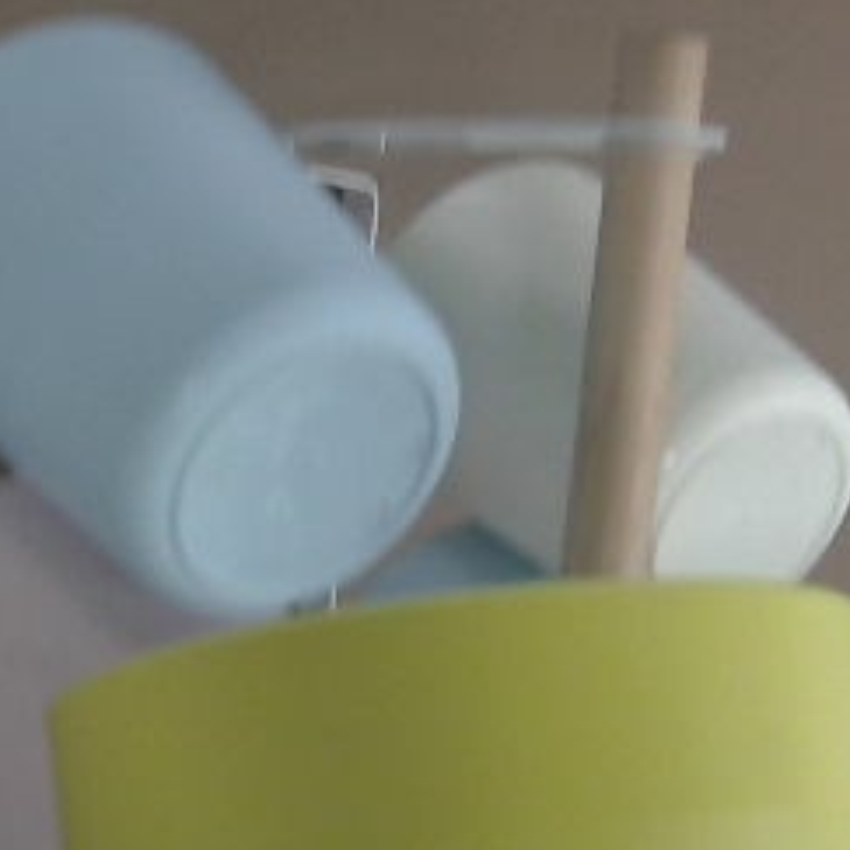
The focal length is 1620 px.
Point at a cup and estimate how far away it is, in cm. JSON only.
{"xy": [103, 264], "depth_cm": 23.3}
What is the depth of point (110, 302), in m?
0.227
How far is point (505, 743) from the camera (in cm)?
11.4
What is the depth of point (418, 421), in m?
0.237
